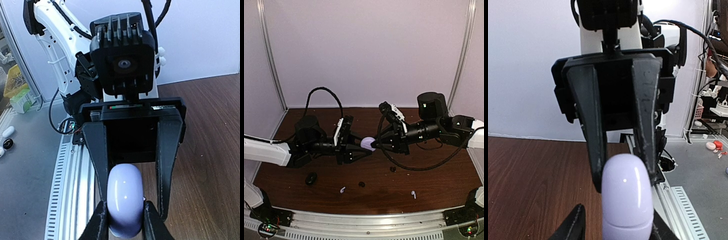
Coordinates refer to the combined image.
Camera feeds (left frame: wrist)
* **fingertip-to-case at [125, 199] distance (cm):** 1.8
